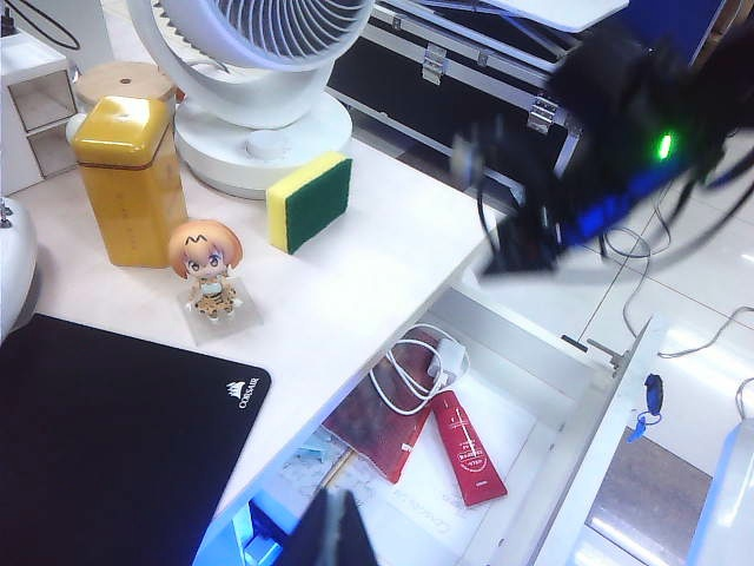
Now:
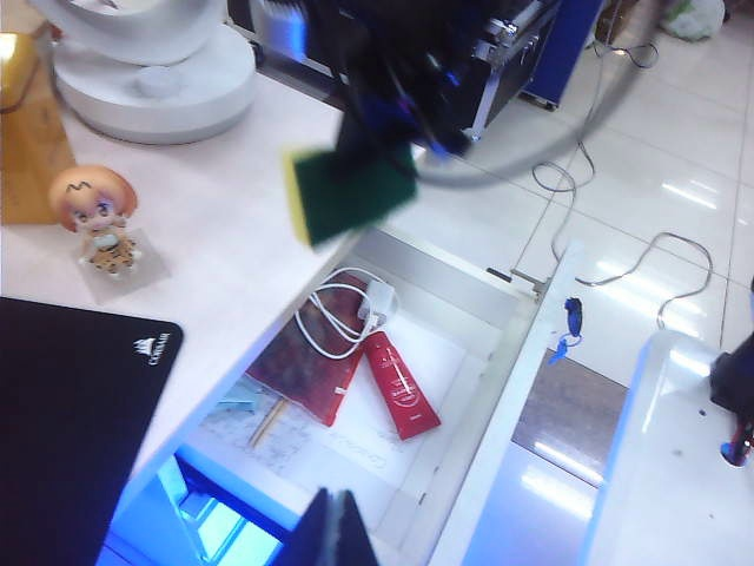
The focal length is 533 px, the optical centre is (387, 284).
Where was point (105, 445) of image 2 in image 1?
[195, 482]
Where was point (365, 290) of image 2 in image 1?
[436, 348]
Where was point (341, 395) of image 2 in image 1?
[407, 452]
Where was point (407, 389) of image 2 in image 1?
[474, 453]
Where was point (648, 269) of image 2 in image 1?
[727, 344]
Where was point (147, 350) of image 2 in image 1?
[238, 393]
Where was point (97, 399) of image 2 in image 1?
[190, 436]
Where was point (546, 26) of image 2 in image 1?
hidden
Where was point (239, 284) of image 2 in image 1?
[324, 336]
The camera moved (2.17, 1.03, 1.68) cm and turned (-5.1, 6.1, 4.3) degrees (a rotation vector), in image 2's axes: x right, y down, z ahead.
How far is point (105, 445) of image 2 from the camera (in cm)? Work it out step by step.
In image 1: (195, 482)
Lens distortion: small
Corrected for the turn = (195, 482) rotated by (5.1, -6.1, -4.3) degrees = (149, 453)
Parallax in x = 149 - 105 = 44 px
Pixels from centre = 149 - 387 = -238 px
Depth = (focal length * move right - pixels from centre * move ahead) / parallax = (533 * 2.17 - (-238) * 1.68) / 44 = (1156.61 - (-399.84)) / 44 = 1556.45 / 44 = 35.4 cm
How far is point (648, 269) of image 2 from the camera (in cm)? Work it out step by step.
In image 1: (727, 344)
Lens distortion: small
Corrected for the turn = (727, 344) rotated by (5.1, -6.1, -4.3) degrees = (652, 272)
Parallax in x = 652 - 648 = 4 px, too small to triangulate
Depth by eye ≈ 165.1 cm
